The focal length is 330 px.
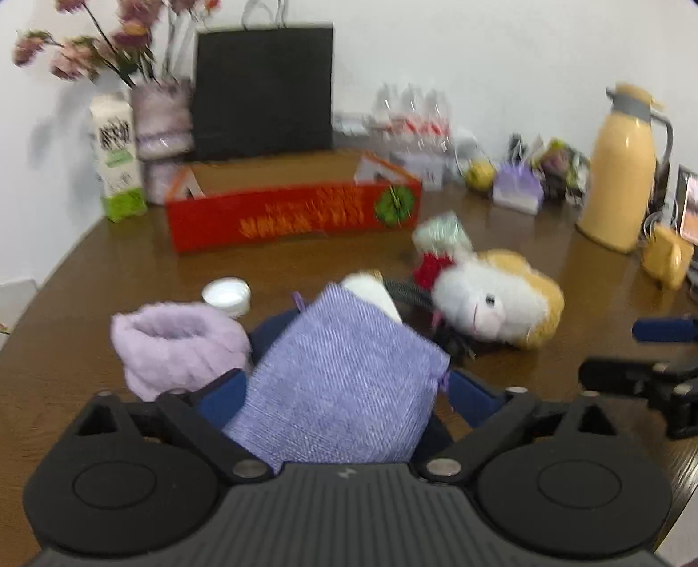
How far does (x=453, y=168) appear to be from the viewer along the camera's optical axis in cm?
75.0

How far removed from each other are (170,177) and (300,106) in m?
0.27

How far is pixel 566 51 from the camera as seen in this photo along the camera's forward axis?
2.235ft

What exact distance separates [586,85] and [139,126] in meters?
1.28

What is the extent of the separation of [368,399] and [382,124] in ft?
1.79

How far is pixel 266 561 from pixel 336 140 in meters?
0.65

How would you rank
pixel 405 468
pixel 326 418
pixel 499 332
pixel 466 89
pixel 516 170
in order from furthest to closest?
pixel 466 89
pixel 516 170
pixel 499 332
pixel 326 418
pixel 405 468

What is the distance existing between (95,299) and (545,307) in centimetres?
42.5

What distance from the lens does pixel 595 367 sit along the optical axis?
0.419 feet

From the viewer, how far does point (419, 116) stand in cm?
66.8

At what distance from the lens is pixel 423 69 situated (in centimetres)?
65.4

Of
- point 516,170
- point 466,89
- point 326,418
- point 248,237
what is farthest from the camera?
point 466,89

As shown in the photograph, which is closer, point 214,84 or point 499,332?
point 499,332

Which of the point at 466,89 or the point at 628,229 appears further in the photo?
the point at 466,89

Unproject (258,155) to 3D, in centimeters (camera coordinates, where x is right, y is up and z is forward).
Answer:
(-16.5, 23.4, 56.0)

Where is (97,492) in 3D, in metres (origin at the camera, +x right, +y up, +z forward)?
(-0.047, -0.039, 0.039)

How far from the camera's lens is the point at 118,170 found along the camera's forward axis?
17.70 inches

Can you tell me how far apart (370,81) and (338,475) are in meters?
0.77

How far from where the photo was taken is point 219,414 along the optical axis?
4.35 inches

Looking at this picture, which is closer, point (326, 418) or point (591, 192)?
point (326, 418)

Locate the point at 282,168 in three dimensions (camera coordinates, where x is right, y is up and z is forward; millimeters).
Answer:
(-119, 209, 568)

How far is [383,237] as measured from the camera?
1.393 feet

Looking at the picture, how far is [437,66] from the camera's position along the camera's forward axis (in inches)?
25.87
